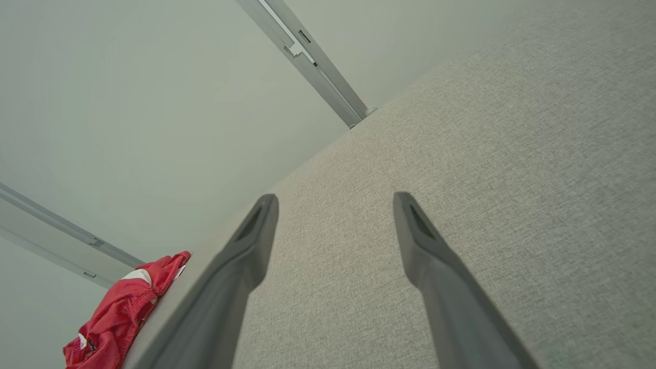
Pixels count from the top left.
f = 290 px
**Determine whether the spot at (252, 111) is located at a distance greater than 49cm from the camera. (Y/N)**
Y.

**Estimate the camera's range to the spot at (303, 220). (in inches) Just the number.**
14.6

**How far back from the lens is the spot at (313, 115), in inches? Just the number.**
31.0

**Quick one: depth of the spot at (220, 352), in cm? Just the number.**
6.2

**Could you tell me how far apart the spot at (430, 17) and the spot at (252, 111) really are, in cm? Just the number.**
49.4

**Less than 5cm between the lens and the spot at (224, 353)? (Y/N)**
N.

